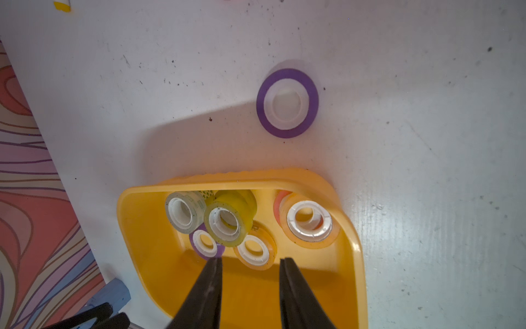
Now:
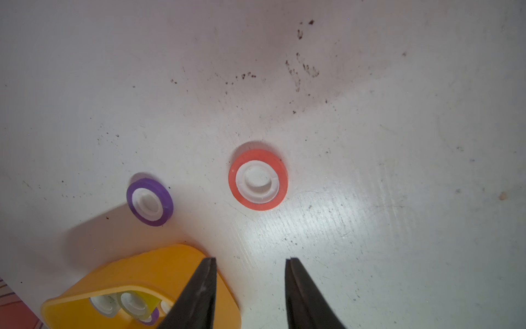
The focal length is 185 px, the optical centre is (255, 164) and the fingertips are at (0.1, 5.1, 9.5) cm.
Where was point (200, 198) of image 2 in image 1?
[366, 112]
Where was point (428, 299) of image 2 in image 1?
out of view
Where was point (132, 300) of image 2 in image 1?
[218, 221]
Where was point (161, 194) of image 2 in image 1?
[311, 94]
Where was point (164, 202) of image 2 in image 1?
[311, 106]
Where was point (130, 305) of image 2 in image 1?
[215, 226]
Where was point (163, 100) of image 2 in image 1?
out of view
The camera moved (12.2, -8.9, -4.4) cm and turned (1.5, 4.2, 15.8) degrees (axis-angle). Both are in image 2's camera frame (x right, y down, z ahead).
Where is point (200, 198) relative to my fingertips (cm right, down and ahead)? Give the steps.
Same point in image 1: (366, 112)
Lens distortion: small
Without the rotation = (366, 112) rotated by (-1.5, -4.2, -15.8) degrees = (331, 94)
Disparity in x = 331 - 200 = 131 px
Pixels from centre = 331 - 255 = 76 px
Depth = (focal length * move right - pixels from centre * move ahead) / disparity = (185 * 12.2 - 76 * (-4.4)) / 131 = (2257 - (-334.4)) / 131 = 2591.4 / 131 = 19.8 cm
Right of the camera ~ -5.9 cm
Down from the camera ~ 3.4 cm
Offset = (right, down, depth) - fingertips = (-5.9, 3.4, 19.8) - (0.1, 5.1, 9.5) = (-6.0, -1.7, 10.3) cm
Between the fingers? no
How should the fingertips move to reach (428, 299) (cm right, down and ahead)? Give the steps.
Same point in image 1: out of view, so can't triangulate
Depth ~ 17.1 cm
Right of the camera ~ 16.1 cm
Down from the camera ~ 11.7 cm
Offset = (right, down, depth) - fingertips = (16.1, 11.7, 17.1) - (0.1, 5.1, 9.5) = (16.0, 6.6, 7.6) cm
Between the fingers? no
